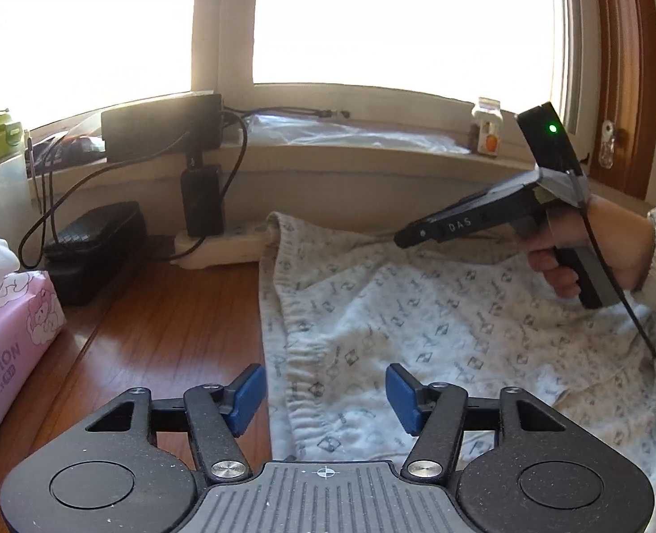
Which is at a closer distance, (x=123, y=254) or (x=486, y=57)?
(x=123, y=254)

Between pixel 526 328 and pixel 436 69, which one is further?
pixel 436 69

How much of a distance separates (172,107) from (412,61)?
0.356m

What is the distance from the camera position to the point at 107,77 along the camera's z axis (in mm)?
384

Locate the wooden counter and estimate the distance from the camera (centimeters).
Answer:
(176, 337), 22.2 centimeters

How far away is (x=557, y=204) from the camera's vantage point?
20.1cm

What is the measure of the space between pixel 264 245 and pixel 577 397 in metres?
0.294

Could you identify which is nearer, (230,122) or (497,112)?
(230,122)

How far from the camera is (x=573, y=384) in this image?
17.2cm

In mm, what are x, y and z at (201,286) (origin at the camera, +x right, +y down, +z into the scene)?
(-113, 17, 283)

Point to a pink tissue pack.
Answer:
(2, 360)

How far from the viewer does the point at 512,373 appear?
0.610ft

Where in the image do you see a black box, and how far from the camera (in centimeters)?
(162, 123), 26.9 centimeters

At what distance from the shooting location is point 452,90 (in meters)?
0.454

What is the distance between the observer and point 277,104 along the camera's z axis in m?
0.416

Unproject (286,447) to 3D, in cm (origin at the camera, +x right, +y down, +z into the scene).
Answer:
(-2.1, 9.1, 15.1)

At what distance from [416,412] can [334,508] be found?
2.15 inches

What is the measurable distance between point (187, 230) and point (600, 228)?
0.367 m

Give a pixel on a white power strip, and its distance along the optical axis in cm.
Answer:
(221, 248), 31.2 cm

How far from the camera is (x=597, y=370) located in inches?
7.26

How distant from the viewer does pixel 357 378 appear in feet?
0.621

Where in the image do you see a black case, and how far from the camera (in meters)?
[95, 248], 0.245 meters

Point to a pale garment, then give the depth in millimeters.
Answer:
(431, 324), 244 millimeters
